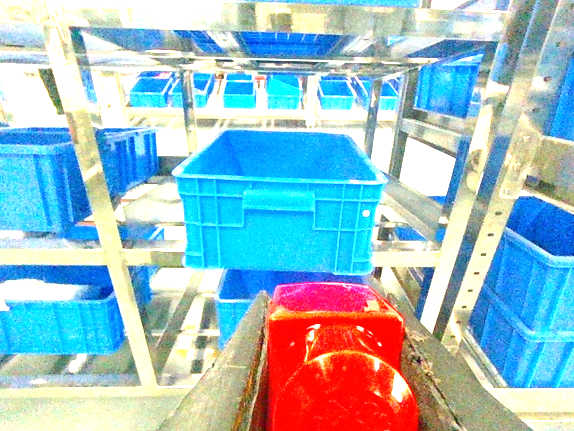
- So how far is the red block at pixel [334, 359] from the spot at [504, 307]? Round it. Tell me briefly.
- About 0.90 m.
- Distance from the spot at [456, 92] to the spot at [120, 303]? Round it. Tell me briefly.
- Close to 1.03 m.
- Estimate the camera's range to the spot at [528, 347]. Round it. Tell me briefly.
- Around 0.78 m.
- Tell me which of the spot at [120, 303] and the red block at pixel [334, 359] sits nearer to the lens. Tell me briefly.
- Pretty sure it's the red block at pixel [334, 359].
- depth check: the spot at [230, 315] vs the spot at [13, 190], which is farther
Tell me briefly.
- The spot at [230, 315] is more distant.
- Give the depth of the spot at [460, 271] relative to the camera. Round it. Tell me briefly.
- That's 0.76 m.
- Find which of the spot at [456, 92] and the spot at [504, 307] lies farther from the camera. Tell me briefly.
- The spot at [456, 92] sits farther back.
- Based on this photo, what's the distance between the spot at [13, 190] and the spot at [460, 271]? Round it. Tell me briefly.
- Roughly 0.90 m in a straight line.
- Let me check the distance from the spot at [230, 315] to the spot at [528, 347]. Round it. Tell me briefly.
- It comes to 0.69 m.
